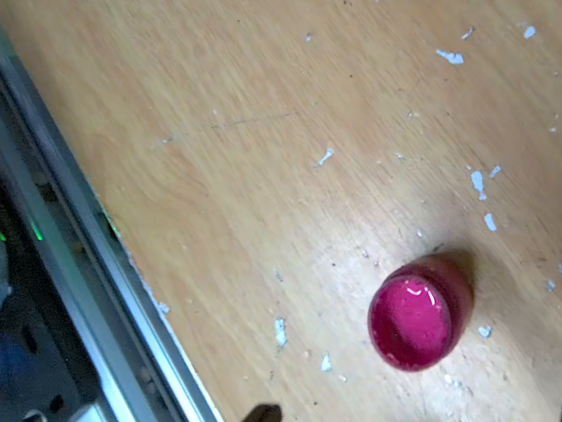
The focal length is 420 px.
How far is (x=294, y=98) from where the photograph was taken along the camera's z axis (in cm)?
19.7

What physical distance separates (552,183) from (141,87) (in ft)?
0.68

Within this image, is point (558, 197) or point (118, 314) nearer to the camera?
point (558, 197)

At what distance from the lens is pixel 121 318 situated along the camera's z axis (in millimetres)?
284

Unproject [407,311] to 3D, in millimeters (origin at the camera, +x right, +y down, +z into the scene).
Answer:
(42, 32, 139)

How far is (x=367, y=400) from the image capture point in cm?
18.2

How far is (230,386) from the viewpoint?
8.74 inches

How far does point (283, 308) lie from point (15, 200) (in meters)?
0.18

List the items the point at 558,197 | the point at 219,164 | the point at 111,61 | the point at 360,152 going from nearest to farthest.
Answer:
the point at 558,197 → the point at 360,152 → the point at 219,164 → the point at 111,61

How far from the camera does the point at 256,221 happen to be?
21.0 centimetres

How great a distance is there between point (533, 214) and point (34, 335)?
259mm

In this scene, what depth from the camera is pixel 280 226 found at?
0.20 metres

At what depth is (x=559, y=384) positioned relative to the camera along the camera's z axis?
13.7 centimetres

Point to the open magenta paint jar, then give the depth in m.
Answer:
[411, 316], 0.138 m

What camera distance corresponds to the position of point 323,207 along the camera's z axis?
0.19 m

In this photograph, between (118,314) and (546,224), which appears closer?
(546,224)

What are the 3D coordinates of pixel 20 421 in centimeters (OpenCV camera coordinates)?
(-12.8, 10.2, 28.1)

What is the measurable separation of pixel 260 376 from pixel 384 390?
2.41 inches
